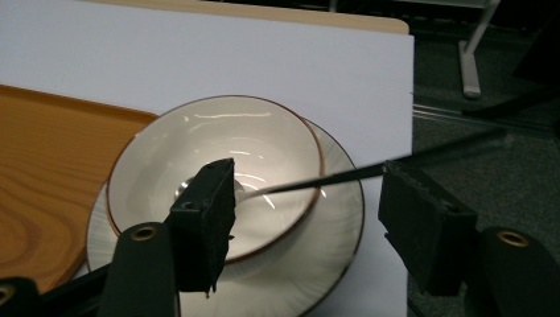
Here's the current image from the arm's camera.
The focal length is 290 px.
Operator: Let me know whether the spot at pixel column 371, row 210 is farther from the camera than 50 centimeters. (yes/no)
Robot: no
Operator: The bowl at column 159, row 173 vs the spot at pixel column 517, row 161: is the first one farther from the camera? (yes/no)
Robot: no
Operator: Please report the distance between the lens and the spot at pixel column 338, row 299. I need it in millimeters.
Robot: 180
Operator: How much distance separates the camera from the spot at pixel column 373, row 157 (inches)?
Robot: 10.0
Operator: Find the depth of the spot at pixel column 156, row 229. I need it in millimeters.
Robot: 66
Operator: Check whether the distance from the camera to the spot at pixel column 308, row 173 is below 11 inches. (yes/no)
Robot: yes
